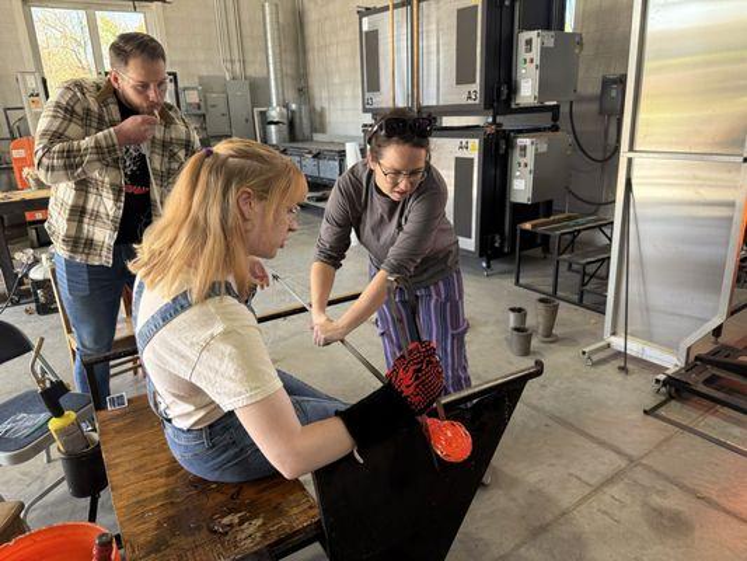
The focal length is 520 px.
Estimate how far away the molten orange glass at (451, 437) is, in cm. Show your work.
Edges: (429, 439), (472, 439)
Actual size: about 8.2 cm
Apparent size = 472 - 429 = 43 px
Distance = focal length * actual size / apparent size = 520 * 8.2 / 43 = 99.2 cm
